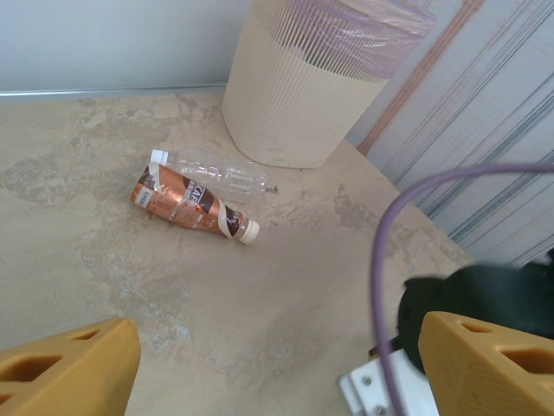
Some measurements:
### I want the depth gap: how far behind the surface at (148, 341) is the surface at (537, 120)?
27.3 centimeters

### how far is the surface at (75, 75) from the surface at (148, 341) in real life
50.6 centimeters

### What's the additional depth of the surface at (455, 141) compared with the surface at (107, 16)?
15.0 centimeters

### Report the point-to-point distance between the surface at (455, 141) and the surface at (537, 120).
14.1 centimeters

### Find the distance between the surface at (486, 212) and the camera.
70.0 centimeters

